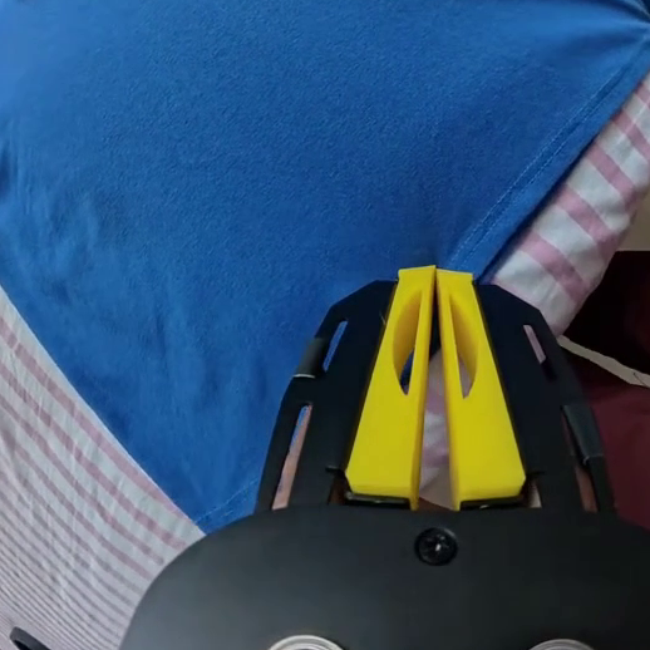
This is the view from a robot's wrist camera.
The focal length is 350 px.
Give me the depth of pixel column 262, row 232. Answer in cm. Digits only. 22.7
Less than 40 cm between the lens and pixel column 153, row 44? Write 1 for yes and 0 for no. 1
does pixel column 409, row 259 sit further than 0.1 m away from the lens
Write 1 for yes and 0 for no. 1
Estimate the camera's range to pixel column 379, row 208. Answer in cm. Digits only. 21.5
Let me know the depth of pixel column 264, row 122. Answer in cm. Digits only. 21.0
